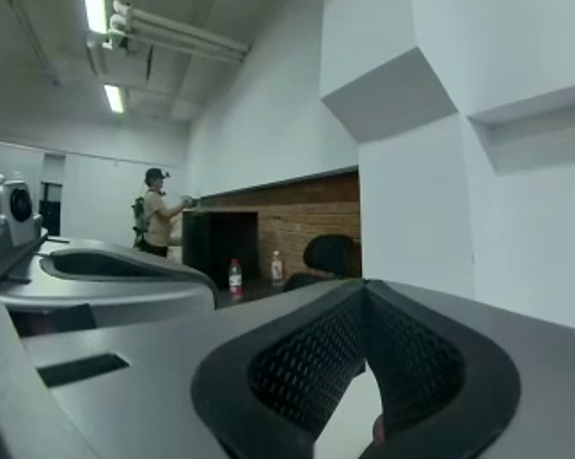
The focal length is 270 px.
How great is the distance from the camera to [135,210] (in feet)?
10.687

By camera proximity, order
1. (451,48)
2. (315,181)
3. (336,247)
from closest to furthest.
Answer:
(451,48)
(336,247)
(315,181)

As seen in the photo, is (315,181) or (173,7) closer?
(315,181)

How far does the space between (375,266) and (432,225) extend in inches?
9.74

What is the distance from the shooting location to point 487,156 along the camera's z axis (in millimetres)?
539

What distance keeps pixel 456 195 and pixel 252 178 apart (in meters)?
1.468

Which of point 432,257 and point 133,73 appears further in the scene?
point 133,73

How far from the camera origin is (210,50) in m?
2.101

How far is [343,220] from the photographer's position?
119.3 cm

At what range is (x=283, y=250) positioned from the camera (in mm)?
1740

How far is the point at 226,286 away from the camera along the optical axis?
171.3cm

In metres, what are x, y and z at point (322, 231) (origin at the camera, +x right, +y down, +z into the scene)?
(0.168, 0.011, 1.350)

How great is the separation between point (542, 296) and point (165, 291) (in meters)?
0.759

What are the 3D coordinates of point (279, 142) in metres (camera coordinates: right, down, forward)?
(-0.058, -0.470, 1.454)

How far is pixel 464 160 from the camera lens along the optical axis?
19.19 inches

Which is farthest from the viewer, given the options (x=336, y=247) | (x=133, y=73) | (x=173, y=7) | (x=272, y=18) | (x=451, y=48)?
(x=133, y=73)

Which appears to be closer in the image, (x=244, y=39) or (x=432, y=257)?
(x=432, y=257)

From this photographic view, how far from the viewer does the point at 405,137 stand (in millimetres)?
631

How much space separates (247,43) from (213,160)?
124.4 centimetres

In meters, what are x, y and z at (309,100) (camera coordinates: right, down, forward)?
(0.081, -0.598, 1.160)

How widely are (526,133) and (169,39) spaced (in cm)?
275.2

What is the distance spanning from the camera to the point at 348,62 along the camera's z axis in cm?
61.6

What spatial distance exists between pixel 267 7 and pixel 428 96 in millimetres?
2018
